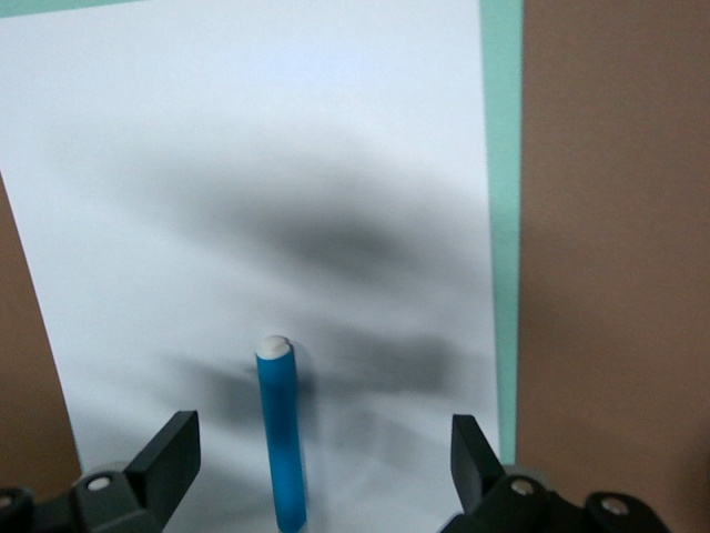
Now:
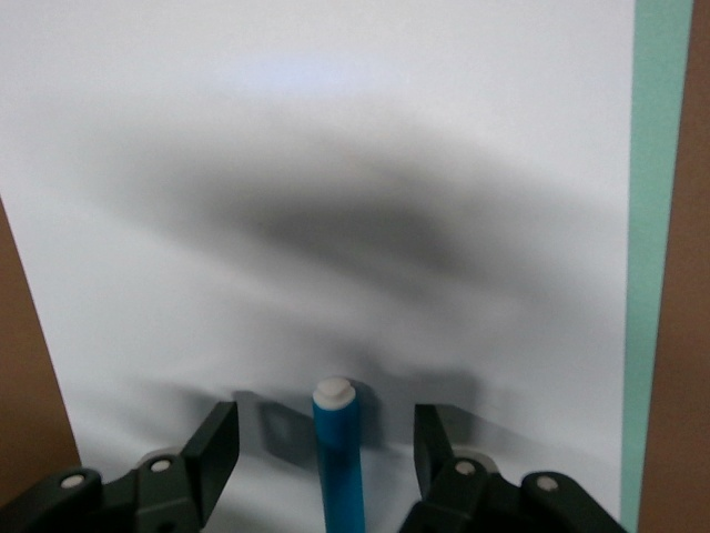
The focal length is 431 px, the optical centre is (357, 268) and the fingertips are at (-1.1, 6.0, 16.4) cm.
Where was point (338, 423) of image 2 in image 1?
[276, 369]
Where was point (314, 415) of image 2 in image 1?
[257, 364]
